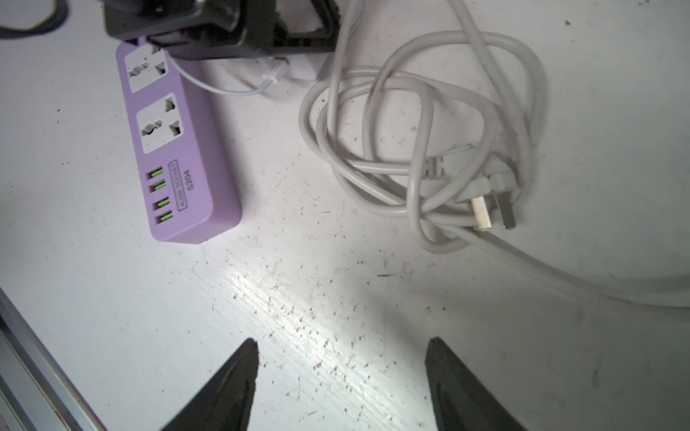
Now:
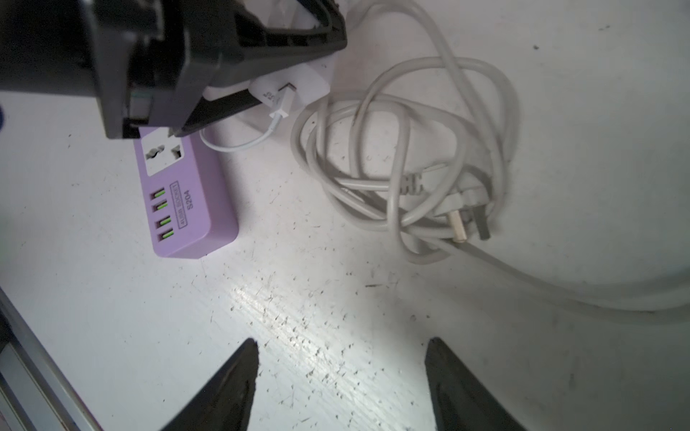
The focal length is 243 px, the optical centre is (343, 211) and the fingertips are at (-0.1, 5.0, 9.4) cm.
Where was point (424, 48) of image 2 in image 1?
[446, 22]
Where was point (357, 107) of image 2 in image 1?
[372, 84]
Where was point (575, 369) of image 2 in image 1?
[598, 367]
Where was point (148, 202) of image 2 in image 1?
[145, 182]
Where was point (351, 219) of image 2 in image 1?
[364, 204]
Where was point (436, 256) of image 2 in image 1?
[454, 245]
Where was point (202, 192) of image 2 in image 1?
[203, 172]
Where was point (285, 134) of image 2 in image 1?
[292, 111]
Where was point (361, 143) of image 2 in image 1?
[375, 124]
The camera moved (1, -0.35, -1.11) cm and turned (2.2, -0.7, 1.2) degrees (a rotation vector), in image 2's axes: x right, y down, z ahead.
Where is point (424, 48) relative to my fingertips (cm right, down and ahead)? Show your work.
Match in image 1: (446, 22)
Lens distortion: small
Without the rotation = (446, 22) rotated by (-2.2, 0.7, -1.2) degrees = (443, 34)
Shift in x = 443 - 424 = 19 px
Pixels from centre = 443 - 343 = 100 px
Depth = (focal length * move right - pixels from centre * move ahead) / shift = (243 * 1 - 100 * (-1.11)) / 19 = (243 - (-111)) / 19 = 354 / 19 = 18.6 cm
Right of the camera: about 6.2 cm
Down from the camera: about -11.7 cm
From the fingertips = (right, down, depth) - fingertips = (6.2, -11.7, 18.6) - (-0.1, 5.0, 9.4) = (6.3, -16.7, 9.2) cm
Is that point where the fingertips would close? no
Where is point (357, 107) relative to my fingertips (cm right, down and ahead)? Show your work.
Match in image 1: (372, 84)
Lens distortion: small
Without the rotation = (372, 84) rotated by (-2.2, 0.7, -1.2) degrees = (372, 95)
Shift in x = 372 - 357 = 15 px
Pixels from centre = 372 - 343 = 29 px
Depth = (focal length * move right - pixels from centre * move ahead) / shift = (243 * 1 - 29 * (-1.11)) / 15 = (243 - (-32.19)) / 15 = 275.19 / 15 = 18.3 cm
Right of the camera: about 1.0 cm
Down from the camera: about -7.4 cm
From the fingertips = (right, down, depth) - fingertips = (1.0, -7.4, 18.3) - (-0.1, 5.0, 9.4) = (1.1, -12.4, 8.9) cm
Is that point where the fingertips would close? no
